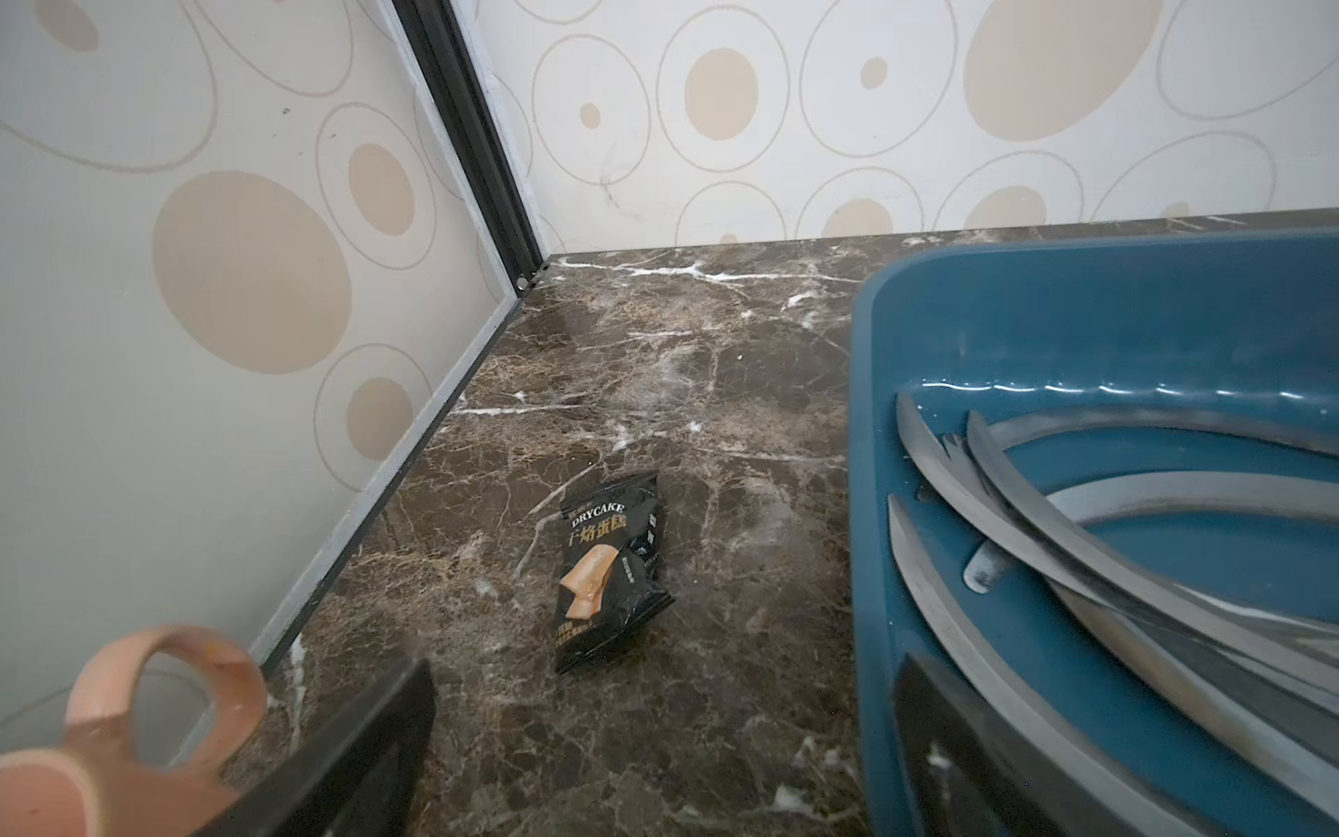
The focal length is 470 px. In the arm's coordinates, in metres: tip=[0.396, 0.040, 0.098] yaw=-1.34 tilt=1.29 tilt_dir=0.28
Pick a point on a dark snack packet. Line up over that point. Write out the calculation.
Dark snack packet: pixel (611, 597)
Spot straight below the gripper: (709, 784)
Gap right in the picture ≈ -0.034 m
Gap up in the picture ≈ 0.054 m
Picture right, in the arm's axes = (cos(yaw), sin(yaw)) = (cos(-1.34), sin(-1.34)) = (0.229, -0.973)
Picture up, in the arm's axes = (-sin(yaw), cos(yaw)) = (0.973, 0.229)
Move = gap right · picture right + gap up · picture up = -0.034 · (0.229, -0.973) + 0.054 · (0.973, 0.229) = (0.045, 0.045) m
New position = tip + move = (0.396, 0.040) + (0.045, 0.045) = (0.441, 0.085) m
Length of the move = √(0.045² + 0.045²) = 0.064 m
Lined up before the move (within 0.02 m)? 0.064 ≥ 0.02, so no
